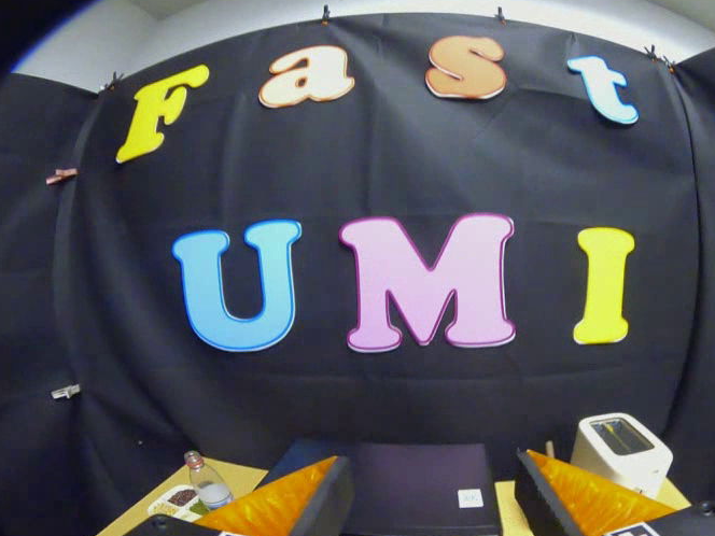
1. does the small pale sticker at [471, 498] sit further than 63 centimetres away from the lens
no
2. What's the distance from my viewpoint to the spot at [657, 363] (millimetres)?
649 millimetres.
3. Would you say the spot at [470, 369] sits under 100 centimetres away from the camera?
yes
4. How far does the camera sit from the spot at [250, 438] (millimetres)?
Depth: 805 millimetres.
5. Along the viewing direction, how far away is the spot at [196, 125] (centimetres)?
85.9 centimetres.
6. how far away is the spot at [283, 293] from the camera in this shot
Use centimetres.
Depth: 79.7 centimetres.
